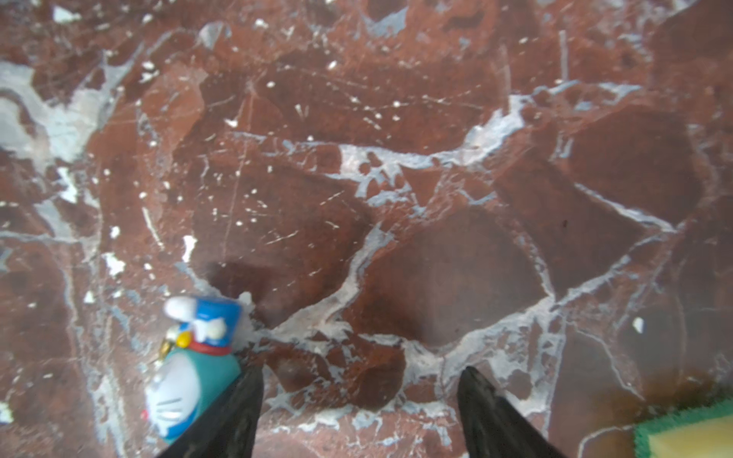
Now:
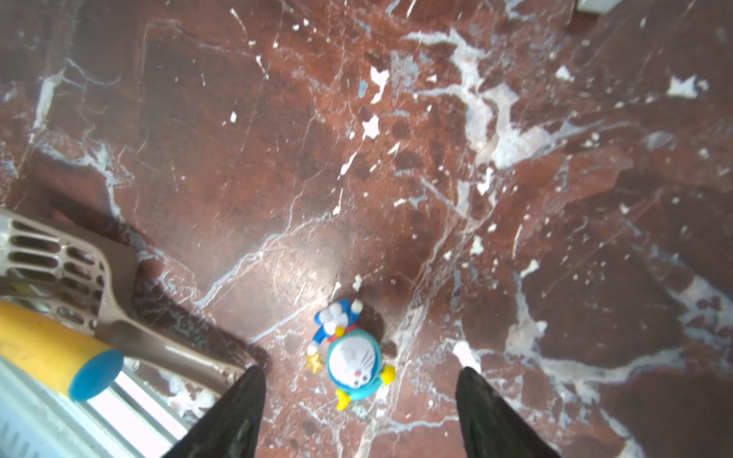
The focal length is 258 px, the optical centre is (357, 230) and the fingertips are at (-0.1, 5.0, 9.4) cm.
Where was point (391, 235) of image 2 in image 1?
[3, 324]
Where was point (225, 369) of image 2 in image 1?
out of view
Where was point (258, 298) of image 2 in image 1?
out of view
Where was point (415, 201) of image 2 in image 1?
[2, 263]
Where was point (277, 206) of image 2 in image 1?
out of view
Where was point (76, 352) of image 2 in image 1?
out of view
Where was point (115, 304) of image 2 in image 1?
out of view
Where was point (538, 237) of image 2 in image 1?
[171, 208]
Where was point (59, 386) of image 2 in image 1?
out of view
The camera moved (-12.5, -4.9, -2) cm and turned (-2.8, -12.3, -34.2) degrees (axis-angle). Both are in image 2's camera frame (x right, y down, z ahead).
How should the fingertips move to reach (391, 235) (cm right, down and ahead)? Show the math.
In image 1: (3, 324)
Lens distortion: small
Corrected for the turn = (3, 324) rotated by (2.8, 12.3, 34.2) degrees = (135, 138)
Parallax in x = 135 - 391 = -256 px
Pixels from centre = 135 - 357 = -222 px
Depth = (focal length · move right - pixels from centre · move ahead) / parallax = (258 · (-12.5) - (-222) · (-2)) / (-256) = (-3225 - 444) / (-256) = -3669 / (-256) = 14.3 cm
Right of the camera = (x - centre x) · depth / focal length = (391 - 357) · 14.3 / 258 = 1.9 cm
Down from the camera = (y - centre y) · depth / focal length = (235 - 230) · 14.3 / 258 = 0.3 cm
Offset = (right, down, depth) - fingertips = (1.9, 0.3, 14.3) - (-0.1, 5.0, 9.4) = (2.0, -4.7, 4.9) cm
If I closed now, would that point be between the fingertips? no
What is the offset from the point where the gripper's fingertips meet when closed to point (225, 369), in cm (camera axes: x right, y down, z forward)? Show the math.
In image 1: out of view, so can't triangulate
Depth ≈ 15.8 cm
Right of the camera ≈ -8.1 cm
Down from the camera ≈ 8.0 cm
Offset = (right, down, depth) - fingertips = (-8.1, 8.0, 15.8) - (-0.1, 5.0, 9.4) = (-8.0, 3.0, 6.4) cm
If I closed now, would that point be between the fingertips? no
